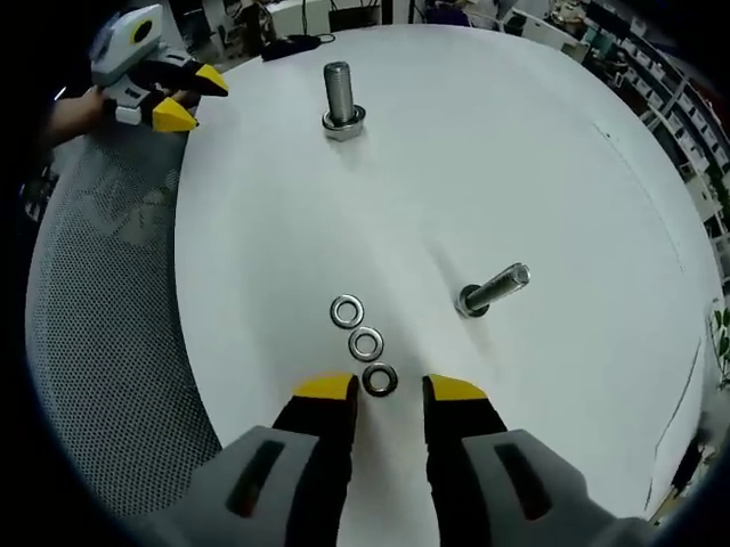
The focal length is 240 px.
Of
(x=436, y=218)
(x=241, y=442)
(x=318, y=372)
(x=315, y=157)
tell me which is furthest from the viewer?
(x=315, y=157)

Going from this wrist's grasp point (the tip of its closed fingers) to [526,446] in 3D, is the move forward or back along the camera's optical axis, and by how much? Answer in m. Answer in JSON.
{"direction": "back", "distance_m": 0.085}

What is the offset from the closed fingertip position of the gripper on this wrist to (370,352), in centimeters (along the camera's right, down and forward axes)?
(-1.6, -1.0, 0.2)

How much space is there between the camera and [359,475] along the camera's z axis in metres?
0.10

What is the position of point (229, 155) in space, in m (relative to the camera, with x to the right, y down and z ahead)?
(-0.150, -0.117, 0.188)

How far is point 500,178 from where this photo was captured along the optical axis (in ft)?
0.55

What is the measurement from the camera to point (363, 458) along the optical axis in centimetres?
10.9

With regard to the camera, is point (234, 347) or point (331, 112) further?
point (331, 112)

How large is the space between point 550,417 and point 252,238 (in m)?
0.24

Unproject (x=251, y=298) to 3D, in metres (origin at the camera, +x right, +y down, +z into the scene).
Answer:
(-0.083, 0.017, 0.142)

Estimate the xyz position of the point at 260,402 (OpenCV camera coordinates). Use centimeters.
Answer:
(-7.3, 8.2, 12.0)

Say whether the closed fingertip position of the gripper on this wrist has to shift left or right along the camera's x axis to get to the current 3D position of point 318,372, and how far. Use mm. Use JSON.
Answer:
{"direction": "left", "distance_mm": 46}

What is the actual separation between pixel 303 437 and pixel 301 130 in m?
0.23

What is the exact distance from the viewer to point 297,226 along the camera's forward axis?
157 mm

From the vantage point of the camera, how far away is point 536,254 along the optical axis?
0.15 meters

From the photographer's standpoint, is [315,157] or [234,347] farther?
[315,157]

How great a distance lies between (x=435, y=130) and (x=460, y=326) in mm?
167

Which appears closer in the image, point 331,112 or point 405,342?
point 405,342

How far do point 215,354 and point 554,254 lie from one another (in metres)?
0.26

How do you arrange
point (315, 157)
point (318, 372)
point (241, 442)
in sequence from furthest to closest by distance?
1. point (315, 157)
2. point (318, 372)
3. point (241, 442)

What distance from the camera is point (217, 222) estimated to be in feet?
0.53

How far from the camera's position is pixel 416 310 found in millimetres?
137

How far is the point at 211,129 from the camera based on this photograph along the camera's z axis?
21.1 cm

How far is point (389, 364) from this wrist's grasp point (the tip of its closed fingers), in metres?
0.006

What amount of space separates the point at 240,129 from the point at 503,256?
0.943 feet

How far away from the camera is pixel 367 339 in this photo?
13.2cm

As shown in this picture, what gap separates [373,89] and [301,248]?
204 mm
